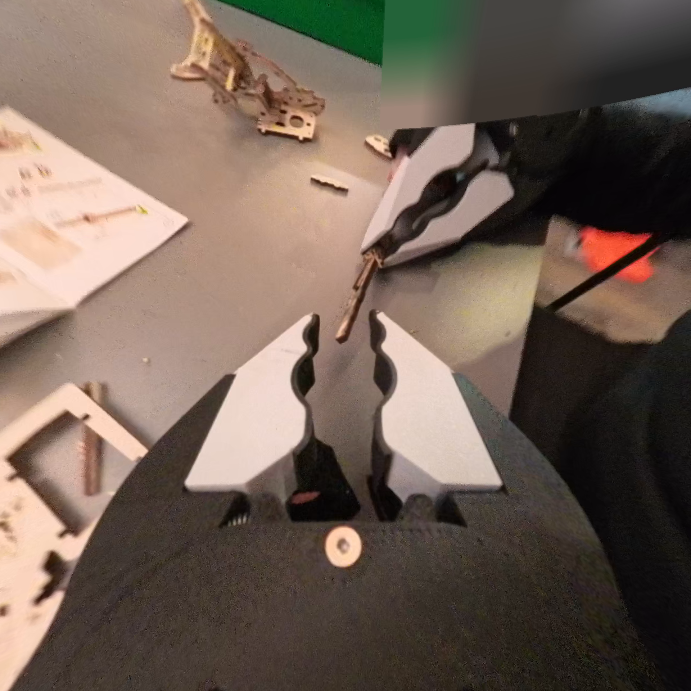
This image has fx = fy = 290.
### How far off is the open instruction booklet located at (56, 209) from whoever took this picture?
About 18.5 cm

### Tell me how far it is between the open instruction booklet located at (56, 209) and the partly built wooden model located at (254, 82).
About 18.4 cm

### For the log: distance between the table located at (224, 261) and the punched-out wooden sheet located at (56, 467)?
About 13.8 cm

